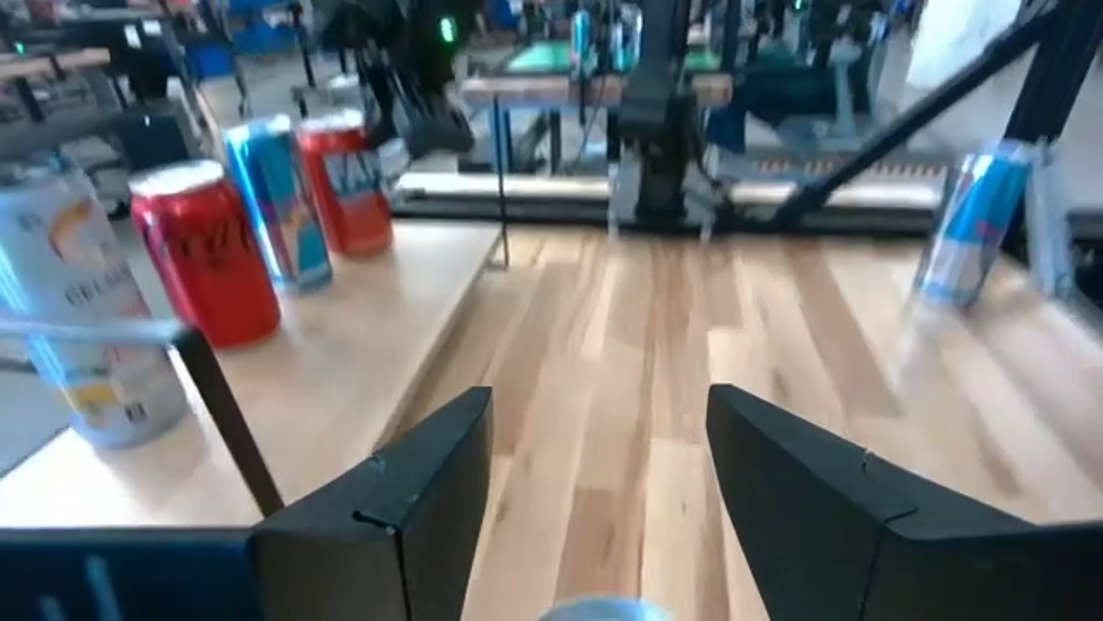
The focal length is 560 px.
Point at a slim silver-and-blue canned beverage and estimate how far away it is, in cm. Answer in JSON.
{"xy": [262, 157], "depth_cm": 41.6}
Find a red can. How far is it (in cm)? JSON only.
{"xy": [190, 216], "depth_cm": 34.6}
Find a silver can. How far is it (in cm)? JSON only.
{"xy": [66, 275], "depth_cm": 27.6}
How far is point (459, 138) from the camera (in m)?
0.408
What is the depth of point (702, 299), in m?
0.538
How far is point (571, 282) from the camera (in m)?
0.576
